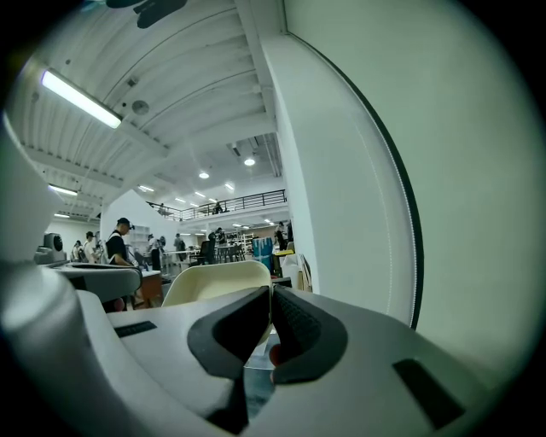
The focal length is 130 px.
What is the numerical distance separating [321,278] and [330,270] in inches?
0.92

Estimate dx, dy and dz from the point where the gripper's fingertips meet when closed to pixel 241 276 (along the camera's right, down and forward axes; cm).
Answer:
(-2.7, 1.2, 2.9)

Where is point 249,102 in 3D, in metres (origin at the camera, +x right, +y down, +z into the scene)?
(-0.302, -1.592, 1.361)

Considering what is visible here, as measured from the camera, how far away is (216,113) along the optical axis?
1402 millimetres

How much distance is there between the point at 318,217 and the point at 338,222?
0.041 meters

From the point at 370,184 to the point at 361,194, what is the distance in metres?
0.035

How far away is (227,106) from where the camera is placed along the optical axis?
52.39 inches

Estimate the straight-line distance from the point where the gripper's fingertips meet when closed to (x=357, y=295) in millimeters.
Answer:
231

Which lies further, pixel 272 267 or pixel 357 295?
pixel 272 267

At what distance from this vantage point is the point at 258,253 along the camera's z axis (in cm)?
295.7

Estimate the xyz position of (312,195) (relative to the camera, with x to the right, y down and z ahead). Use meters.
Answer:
(0.083, -0.050, 0.248)

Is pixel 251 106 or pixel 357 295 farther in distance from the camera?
pixel 251 106

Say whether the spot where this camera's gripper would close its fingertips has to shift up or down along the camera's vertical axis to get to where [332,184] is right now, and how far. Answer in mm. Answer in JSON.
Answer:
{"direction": "up", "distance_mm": 125}

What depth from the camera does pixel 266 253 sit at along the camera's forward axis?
2.979 meters

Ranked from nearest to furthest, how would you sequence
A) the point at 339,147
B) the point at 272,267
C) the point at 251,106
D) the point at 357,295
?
the point at 357,295 → the point at 339,147 → the point at 251,106 → the point at 272,267

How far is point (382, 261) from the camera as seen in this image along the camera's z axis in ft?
0.680

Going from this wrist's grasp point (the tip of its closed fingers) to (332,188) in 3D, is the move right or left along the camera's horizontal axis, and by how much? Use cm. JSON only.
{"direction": "right", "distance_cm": 13.1}

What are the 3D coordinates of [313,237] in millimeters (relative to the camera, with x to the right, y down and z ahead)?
(81, 35, 238)

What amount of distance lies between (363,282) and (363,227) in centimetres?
11.1

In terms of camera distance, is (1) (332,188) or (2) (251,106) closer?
(1) (332,188)

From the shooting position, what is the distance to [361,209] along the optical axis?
22.9 centimetres

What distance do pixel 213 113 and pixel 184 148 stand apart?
30.09 inches

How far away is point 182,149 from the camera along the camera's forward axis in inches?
67.24

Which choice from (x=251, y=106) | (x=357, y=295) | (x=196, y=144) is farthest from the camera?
(x=196, y=144)

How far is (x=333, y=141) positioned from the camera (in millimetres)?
256

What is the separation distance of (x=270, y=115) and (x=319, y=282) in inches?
80.69

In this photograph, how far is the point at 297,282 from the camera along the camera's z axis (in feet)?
4.593
